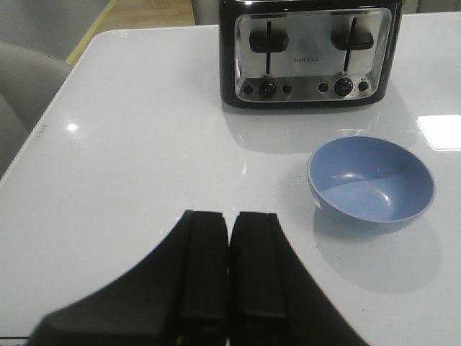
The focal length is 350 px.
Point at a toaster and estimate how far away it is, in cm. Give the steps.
Pixel: (292, 53)
Endpoints: (220, 54), (393, 54)
Size in pixels = 393 - 220 = 173 px
Physical size ≈ 25.1 cm
Distance from the camera = focal length * physical size / size in pixels = 350 * 25.1 / 173 = 50.8 cm
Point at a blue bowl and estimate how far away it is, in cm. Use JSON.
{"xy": [369, 183], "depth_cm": 45.0}
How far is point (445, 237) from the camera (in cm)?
39.8
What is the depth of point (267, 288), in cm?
7.9
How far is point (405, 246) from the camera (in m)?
0.392
